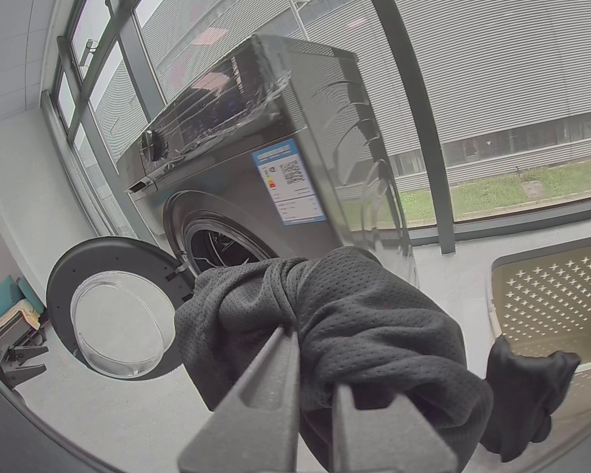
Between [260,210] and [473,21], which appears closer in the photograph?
[260,210]

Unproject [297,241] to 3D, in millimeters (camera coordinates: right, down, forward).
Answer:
(3, 7, 345)

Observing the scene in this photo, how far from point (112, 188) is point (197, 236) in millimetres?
2678

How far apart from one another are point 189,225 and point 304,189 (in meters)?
0.33

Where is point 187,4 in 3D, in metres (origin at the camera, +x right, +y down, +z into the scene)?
(-0.648, -1.258, 0.875)

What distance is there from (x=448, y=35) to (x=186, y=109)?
2.931 ft

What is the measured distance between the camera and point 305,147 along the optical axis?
25.7 cm

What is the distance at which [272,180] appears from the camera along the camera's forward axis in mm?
298

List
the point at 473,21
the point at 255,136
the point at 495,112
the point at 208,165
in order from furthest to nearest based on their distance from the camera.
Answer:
the point at 495,112 → the point at 473,21 → the point at 208,165 → the point at 255,136

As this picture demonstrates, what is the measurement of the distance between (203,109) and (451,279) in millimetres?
956

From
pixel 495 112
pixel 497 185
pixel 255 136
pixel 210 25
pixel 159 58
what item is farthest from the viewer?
pixel 159 58

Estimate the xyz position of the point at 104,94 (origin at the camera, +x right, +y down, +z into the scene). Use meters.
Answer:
(-1.869, -1.250, 1.653)

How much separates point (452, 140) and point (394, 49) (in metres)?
0.42

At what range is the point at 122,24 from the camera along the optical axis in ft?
3.35

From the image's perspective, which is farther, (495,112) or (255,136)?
(495,112)

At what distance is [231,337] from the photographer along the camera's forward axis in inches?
3.97

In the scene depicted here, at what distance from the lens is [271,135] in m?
0.26

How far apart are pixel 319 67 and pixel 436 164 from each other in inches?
25.33

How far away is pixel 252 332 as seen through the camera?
98mm

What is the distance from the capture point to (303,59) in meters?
0.26

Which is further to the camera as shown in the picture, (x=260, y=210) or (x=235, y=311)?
(x=260, y=210)

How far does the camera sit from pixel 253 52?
0.682 ft

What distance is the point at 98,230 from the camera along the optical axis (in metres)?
3.19
